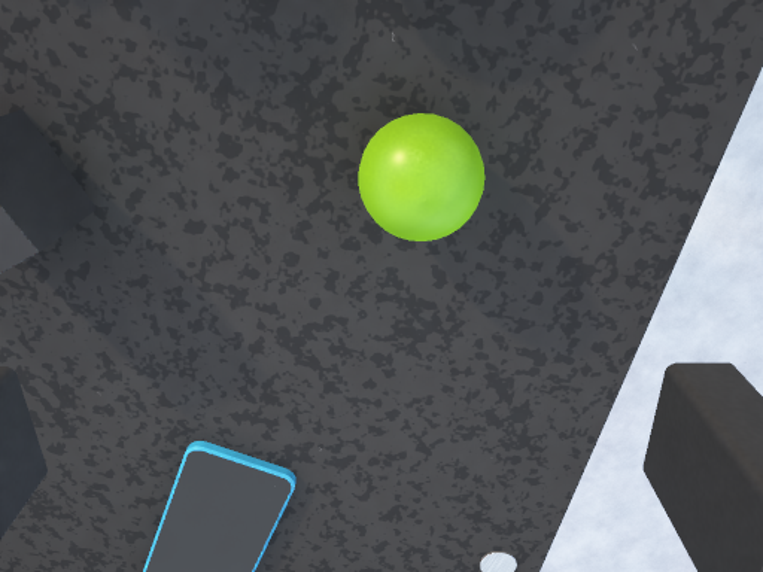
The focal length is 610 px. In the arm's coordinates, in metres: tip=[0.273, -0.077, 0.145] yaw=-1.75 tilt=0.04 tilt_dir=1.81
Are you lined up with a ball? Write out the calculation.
Ball: at (420, 178)
Where the gripper would land: (387, 112)
Gap right in the image ~ 0.016 m
Gap up in the image ~ -0.015 m
Image right, in the arm's axes = (cos(yaw), sin(yaw)) = (cos(-1.75), sin(-1.75)) = (-0.178, -0.984)
Image up, in the arm's axes = (-sin(yaw), cos(yaw)) = (0.984, -0.178)
Move = gap right * image right + gap up * image up = 0.016 * (-0.178, -0.984) + (-0.015) * (0.984, -0.178) = (-0.018, -0.013) m
Target = tip + move = (0.273, -0.077) + (-0.018, -0.013) = (0.255, -0.090) m
Length of the move = sqrt((-0.018)**2 + (-0.013)**2) = 0.022 m
Lined up (within 0.02 m)? 0.022 >= 0.02, so no
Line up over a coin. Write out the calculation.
Coin: at (498, 562)
Where the gripper would land: (387, 112)
Gap right in the image ~ 0.077 m
Gap up in the image ~ -0.306 m
Image right, in the arm's axes = (cos(yaw), sin(yaw)) = (cos(-1.75), sin(-1.75)) = (-0.178, -0.984)
Image up, in the arm's axes = (-sin(yaw), cos(yaw)) = (0.984, -0.178)
Move = gap right * image right + gap up * image up = 0.077 * (-0.178, -0.984) + (-0.306) * (0.984, -0.178) = (-0.315, -0.021) m
Target = tip + move = (0.273, -0.077) + (-0.315, -0.021) = (-0.042, -0.098) m
Length of the move = sqrt((-0.315)**2 + (-0.021)**2) = 0.316 m
Lined up already (within 0.02 m)? 0.316 >= 0.02, so no
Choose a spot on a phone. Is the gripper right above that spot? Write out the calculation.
Phone: at (219, 511)
Where the gripper would land: (387, 112)
Gap right in the image ~ -0.111 m
Gap up in the image ~ -0.257 m
Image right, in the arm's axes = (cos(yaw), sin(yaw)) = (cos(-1.75), sin(-1.75)) = (-0.178, -0.984)
Image up, in the arm's axes = (-sin(yaw), cos(yaw)) = (0.984, -0.178)
Move = gap right * image right + gap up * image up = -0.111 * (-0.178, -0.984) + (-0.257) * (0.984, -0.178) = (-0.233, 0.155) m
Target = tip + move = (0.273, -0.077) + (-0.233, 0.155) = (0.040, 0.078) m
Length of the move = sqrt((-0.233)**2 + 0.155**2) = 0.280 m
Lined up (within 0.02 m)? 0.280 >= 0.02, so no
